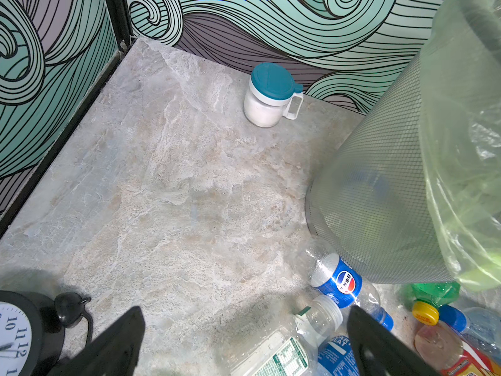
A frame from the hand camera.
1. If the clock at (7, 331) should be pushed toward the white jar at (272, 90), do the fingers go on its right or left side in the camera image?
left
2. Tap the white jar at (272, 90) on its right side, camera view. Does the white jar at (272, 90) end up farther or closer, relative to the clock at (7, 331)?
closer
3. When painting this scene from back to front, would the clock at (7, 331) be painted after the white jar at (272, 90)?
yes
